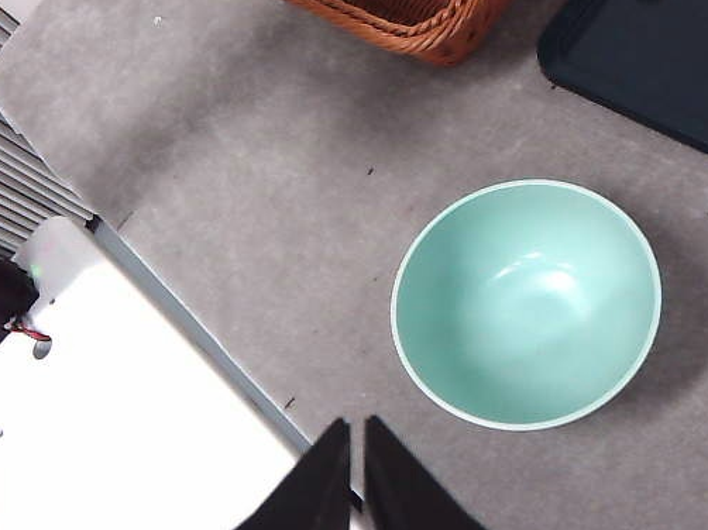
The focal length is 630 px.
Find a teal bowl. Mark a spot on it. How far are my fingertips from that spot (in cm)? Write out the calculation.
Where the fingertips would meet: at (358, 438), depth ≈ 12.3 cm
Teal bowl: at (529, 293), depth ≈ 33.8 cm
Ahead = object depth − fingertip depth = 33.8 − 12.3 = 21.5 cm
Right of the fingertips ≈ 9.2 cm
Down from the fingertips ≈ -2.5 cm
Distance = √(ahead² + right² + down²) = √(21.5² + 9.2² + (-2.5)²) = 23.5 cm
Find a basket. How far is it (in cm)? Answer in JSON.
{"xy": [435, 19], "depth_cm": 35.3}
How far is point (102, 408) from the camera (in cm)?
44.6
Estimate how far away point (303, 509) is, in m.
0.086
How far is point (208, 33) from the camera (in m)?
0.539
